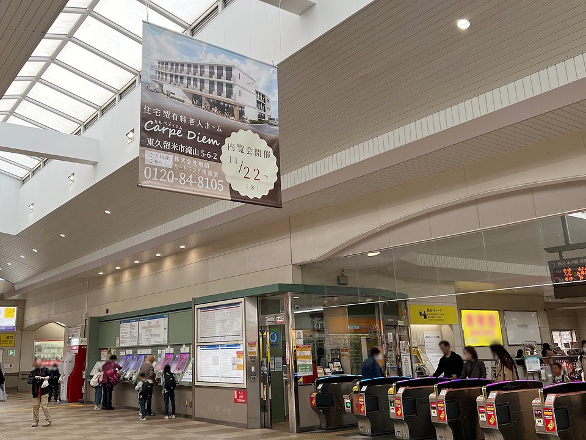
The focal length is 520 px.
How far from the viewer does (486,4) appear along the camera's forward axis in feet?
18.1

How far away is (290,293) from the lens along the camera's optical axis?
10.0 meters

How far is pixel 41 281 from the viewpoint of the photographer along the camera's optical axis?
2069 cm

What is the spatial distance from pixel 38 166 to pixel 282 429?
1049 centimetres

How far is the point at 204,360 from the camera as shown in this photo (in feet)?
37.0

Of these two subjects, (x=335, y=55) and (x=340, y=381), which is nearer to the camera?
(x=335, y=55)

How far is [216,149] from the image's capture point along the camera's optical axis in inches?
195

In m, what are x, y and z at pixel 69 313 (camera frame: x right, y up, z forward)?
(-8.99, -3.75, 20.19)

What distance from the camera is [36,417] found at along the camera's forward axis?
11035 millimetres

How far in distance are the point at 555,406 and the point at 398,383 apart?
2.46 meters

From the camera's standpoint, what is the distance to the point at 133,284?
53.7 ft

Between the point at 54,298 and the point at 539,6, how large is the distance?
21.7 m

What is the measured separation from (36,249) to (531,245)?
50.5ft

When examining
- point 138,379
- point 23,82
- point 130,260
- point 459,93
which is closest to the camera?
point 459,93

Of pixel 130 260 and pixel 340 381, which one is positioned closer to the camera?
pixel 340 381

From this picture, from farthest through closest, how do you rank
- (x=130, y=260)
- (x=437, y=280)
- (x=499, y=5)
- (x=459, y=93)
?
(x=130, y=260)
(x=437, y=280)
(x=459, y=93)
(x=499, y=5)

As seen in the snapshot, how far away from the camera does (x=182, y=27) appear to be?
8.57m

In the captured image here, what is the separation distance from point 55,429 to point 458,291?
846 centimetres

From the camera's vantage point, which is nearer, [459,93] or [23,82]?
[459,93]

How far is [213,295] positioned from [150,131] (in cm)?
707

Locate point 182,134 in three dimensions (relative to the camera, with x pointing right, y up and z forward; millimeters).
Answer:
(-1036, 801, 4752)

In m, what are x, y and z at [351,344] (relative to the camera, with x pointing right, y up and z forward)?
(1.17, -2.51, 10.48)

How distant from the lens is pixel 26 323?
82.6 ft
